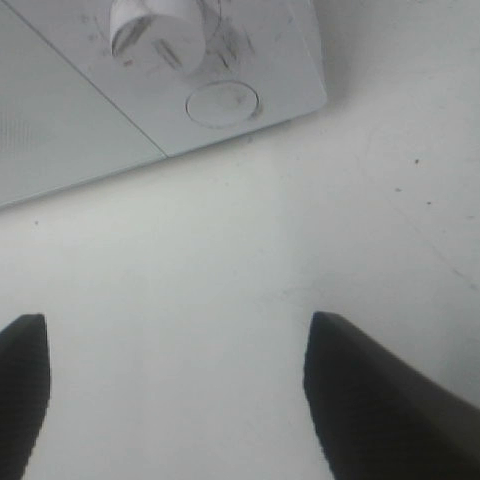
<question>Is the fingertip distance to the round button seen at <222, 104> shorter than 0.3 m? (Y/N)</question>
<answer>Y</answer>
